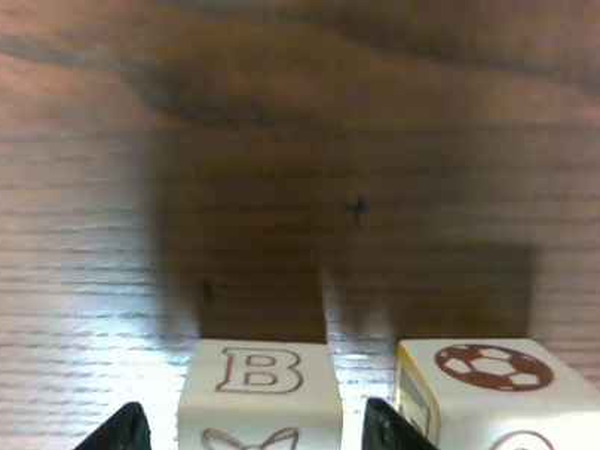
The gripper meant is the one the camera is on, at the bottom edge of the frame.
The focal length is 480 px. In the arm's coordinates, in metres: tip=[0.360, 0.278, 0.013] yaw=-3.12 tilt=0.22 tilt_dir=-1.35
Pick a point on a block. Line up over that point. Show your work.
Block: at (510, 413)
Going straight down, the gripper lands at: (245, 442)
Error right in the image ≈ 0.046 m
Error up in the image ≈ 0.012 m
Image right, in the arm's axes = (cos(yaw), sin(yaw)) = (cos(-3.12), sin(-3.12)) = (-1.000, -0.022)
Image up, in the arm's axes = (-sin(yaw), cos(yaw)) = (0.022, -1.000)
Move = error right × image right + error up × image up = 0.046 × (-1.000, -0.022) + 0.012 × (0.022, -1.000) = (-0.046, -0.013) m
New position = tip + move = (0.360, 0.278) + (-0.046, -0.013) = (0.314, 0.265) m
Distance to move = √((-0.046)² + (-0.013)²) = 0.048 m
Lined up before the move (within 0.02 m)? 0.048 ≥ 0.02, so no
